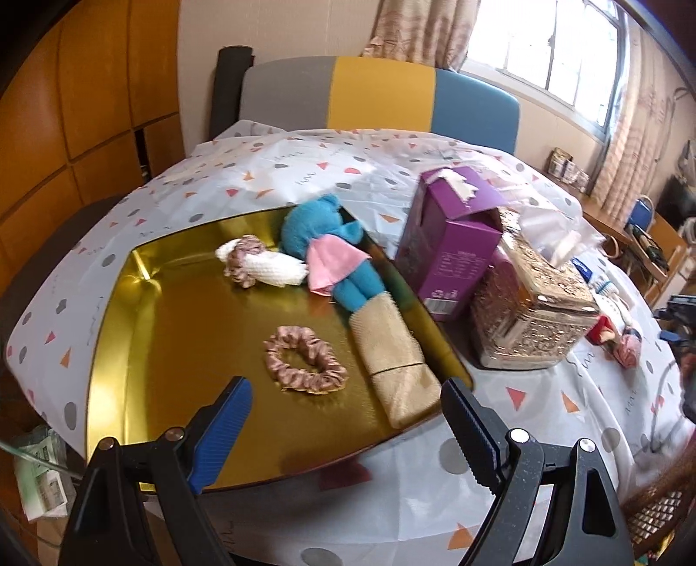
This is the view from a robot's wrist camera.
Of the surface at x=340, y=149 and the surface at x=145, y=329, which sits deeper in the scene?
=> The surface at x=340, y=149.
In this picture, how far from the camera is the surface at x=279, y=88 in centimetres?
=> 76.1 centimetres.
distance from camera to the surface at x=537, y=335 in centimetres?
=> 19.1 centimetres.
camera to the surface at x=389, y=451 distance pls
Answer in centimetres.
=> 17.7 centimetres.
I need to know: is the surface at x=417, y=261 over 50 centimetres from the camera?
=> No.
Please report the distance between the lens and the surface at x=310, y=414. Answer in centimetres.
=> 19.1 centimetres.
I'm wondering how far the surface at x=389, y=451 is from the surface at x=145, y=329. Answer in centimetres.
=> 26.9 centimetres.
